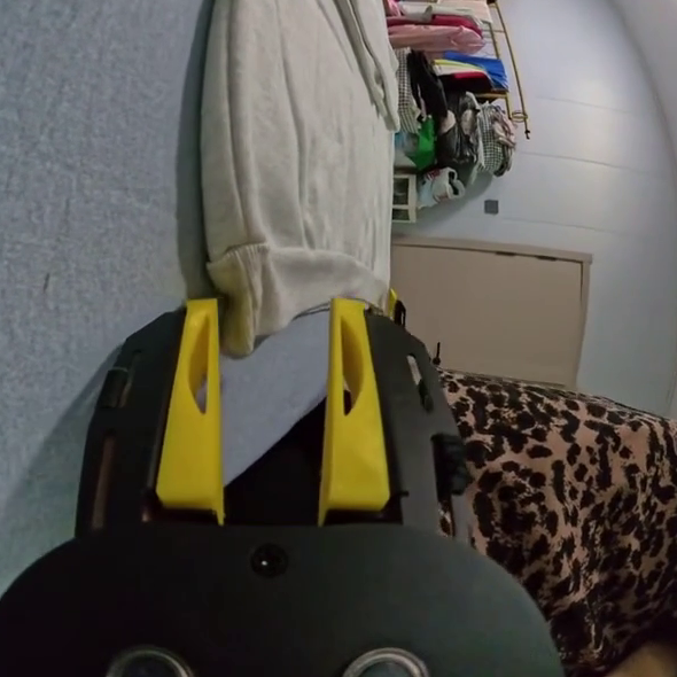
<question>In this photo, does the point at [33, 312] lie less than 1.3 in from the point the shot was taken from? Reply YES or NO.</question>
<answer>NO.</answer>
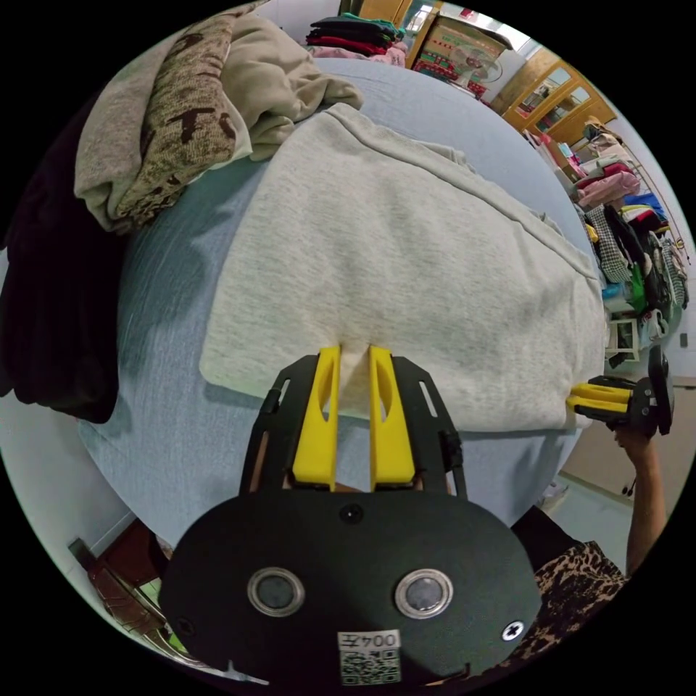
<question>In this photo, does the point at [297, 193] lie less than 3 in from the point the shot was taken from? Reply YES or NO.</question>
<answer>NO.</answer>
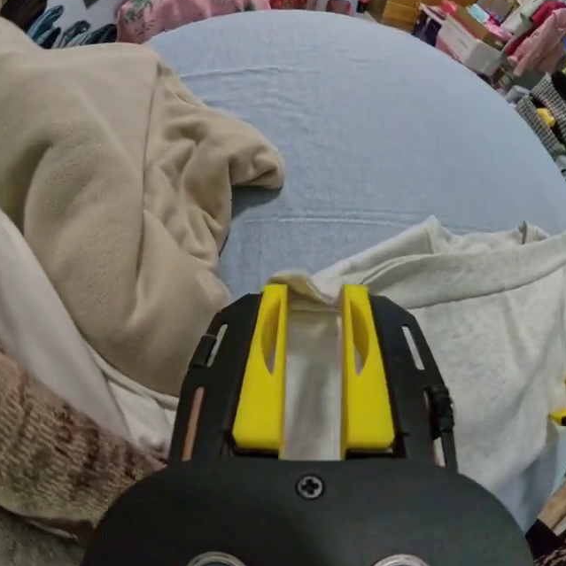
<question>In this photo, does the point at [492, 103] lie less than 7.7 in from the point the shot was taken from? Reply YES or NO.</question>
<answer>NO.</answer>
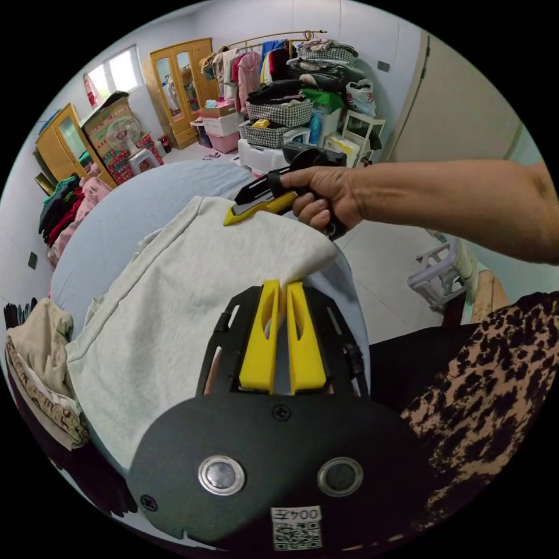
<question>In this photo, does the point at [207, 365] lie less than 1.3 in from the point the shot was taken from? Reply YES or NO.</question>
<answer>NO.</answer>
